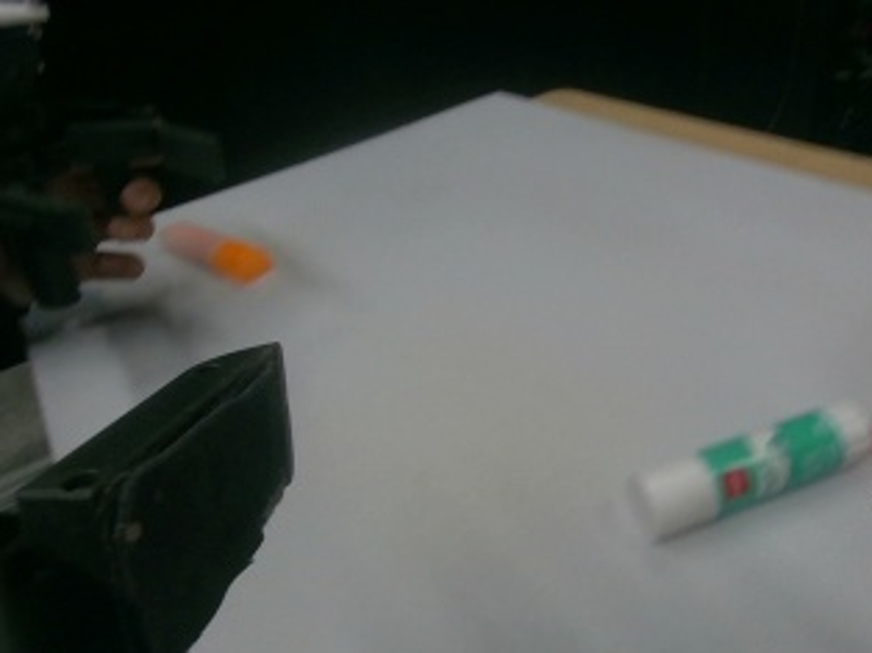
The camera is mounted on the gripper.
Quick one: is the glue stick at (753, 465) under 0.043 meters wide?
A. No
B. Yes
B
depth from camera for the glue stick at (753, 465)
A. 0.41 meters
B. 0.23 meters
B
